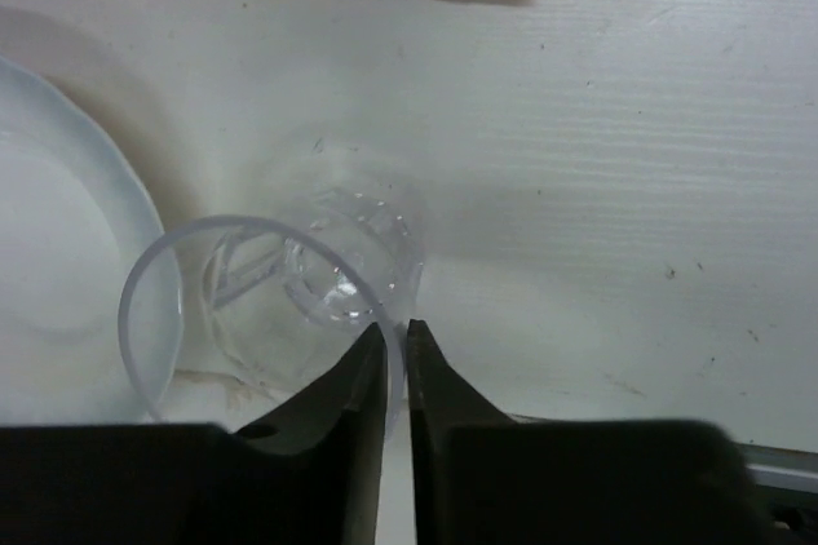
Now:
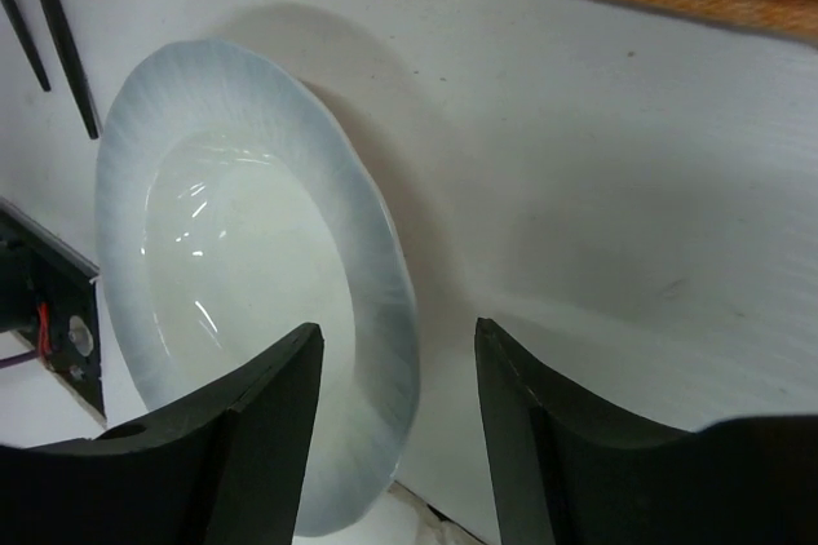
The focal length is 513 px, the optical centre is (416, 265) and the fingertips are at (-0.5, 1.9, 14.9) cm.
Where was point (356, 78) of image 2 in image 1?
[61, 59]
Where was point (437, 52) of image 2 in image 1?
[120, 27]
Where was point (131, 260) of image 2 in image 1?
out of view
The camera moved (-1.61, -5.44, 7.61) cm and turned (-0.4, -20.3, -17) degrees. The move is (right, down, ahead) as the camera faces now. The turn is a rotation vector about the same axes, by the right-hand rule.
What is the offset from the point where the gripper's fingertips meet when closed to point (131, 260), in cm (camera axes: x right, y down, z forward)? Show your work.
Match in image 1: out of view, so can't triangulate
Estimated depth ≈ 23.9 cm
Right of the camera = (x - centre x) * depth / focal length = (131 - 416) * 23.9 / 513 = -13.3 cm
Down from the camera = (y - centre y) * depth / focal length = (260 - 265) * 23.9 / 513 = -0.2 cm
From the fingertips = (right, down, depth) - fingertips = (-13.3, -0.2, 23.9) - (-0.5, 1.9, 14.9) = (-12.8, -2.1, 9.0) cm
Between the fingers? no
